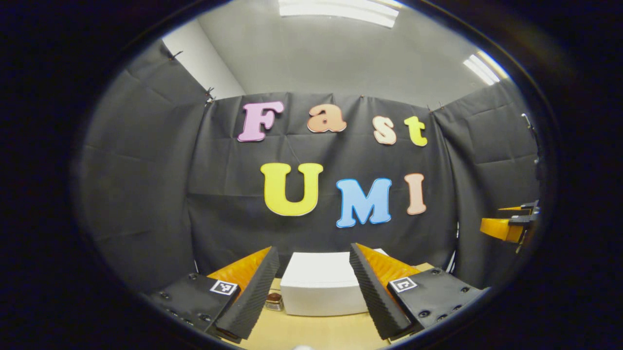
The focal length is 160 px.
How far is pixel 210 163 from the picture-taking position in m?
0.797

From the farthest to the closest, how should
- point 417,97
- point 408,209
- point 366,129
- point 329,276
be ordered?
point 417,97, point 366,129, point 408,209, point 329,276

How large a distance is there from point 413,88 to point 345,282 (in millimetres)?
3010

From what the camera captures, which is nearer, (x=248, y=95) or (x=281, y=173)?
(x=281, y=173)

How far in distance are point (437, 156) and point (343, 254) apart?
42.82 inches

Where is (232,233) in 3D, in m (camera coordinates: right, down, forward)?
(-0.435, 0.346, 0.729)

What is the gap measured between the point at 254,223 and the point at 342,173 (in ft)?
1.949

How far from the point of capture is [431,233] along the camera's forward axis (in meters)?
0.784

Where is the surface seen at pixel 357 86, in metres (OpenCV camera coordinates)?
(0.747, -1.678, 2.044)

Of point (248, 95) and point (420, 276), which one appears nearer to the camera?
point (420, 276)

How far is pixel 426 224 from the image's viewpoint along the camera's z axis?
31.95 inches

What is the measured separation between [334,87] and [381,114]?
1.551 m

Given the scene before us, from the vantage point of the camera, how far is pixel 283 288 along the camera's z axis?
364mm

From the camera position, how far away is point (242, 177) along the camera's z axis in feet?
2.674

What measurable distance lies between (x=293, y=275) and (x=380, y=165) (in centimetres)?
84.5

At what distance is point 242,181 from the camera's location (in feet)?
2.652

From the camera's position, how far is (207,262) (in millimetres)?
652

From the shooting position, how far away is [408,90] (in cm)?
186.3

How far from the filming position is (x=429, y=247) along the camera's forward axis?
75.7 centimetres

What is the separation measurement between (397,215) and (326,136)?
28.57 inches

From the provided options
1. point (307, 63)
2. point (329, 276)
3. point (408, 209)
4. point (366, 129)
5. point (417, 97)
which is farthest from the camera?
point (417, 97)

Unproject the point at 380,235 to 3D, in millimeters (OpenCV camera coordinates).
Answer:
(420, 397, 816)

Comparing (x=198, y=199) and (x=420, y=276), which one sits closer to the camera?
(x=420, y=276)
